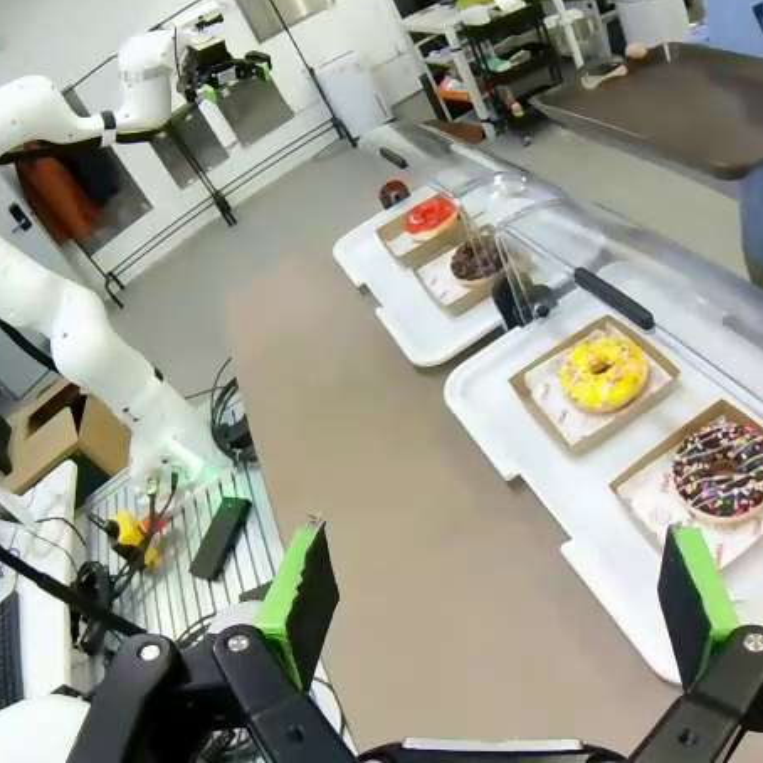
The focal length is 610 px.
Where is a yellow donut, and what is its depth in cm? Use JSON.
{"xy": [604, 372], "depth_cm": 65.1}
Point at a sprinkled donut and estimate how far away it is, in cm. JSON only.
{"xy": [726, 461], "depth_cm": 51.0}
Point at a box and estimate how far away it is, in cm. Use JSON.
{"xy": [580, 431], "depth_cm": 63.2}
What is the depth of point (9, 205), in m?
2.838
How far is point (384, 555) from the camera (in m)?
0.631
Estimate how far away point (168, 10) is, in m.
3.108
